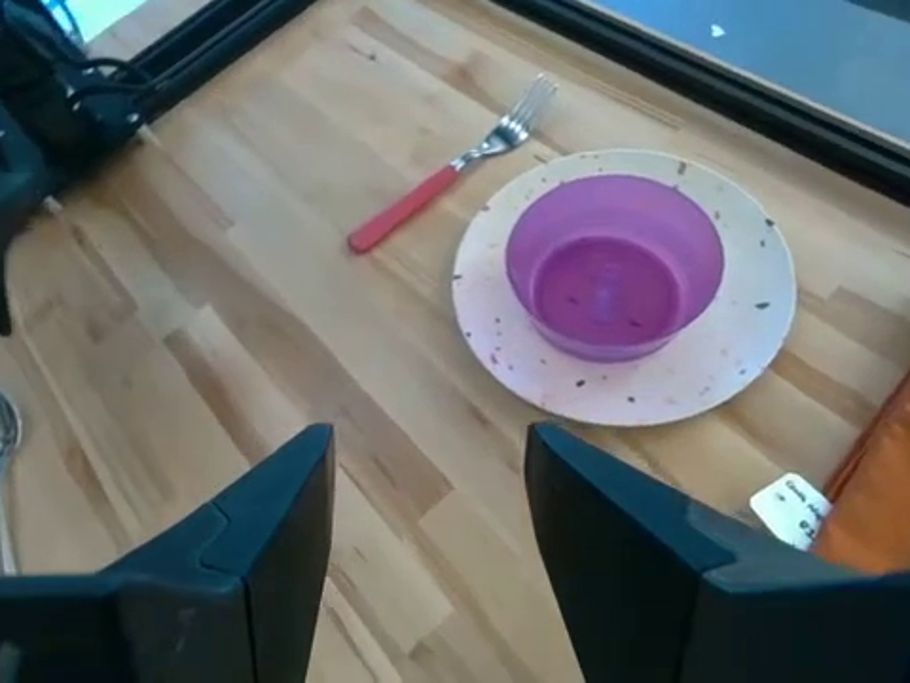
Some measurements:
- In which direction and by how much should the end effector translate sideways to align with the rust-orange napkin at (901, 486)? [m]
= right: 0.249
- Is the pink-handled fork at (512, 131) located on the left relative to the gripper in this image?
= no
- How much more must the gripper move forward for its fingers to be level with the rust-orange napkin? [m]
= 0.162
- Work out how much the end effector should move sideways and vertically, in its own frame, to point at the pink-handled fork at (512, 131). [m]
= right: 0.101 and up: 0.042
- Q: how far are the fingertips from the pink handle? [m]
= 0.390
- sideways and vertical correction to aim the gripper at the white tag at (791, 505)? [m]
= right: 0.203 and down: 0.132
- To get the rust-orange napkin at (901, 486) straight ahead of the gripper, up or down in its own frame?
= down
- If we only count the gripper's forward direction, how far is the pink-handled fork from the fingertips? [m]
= 0.434
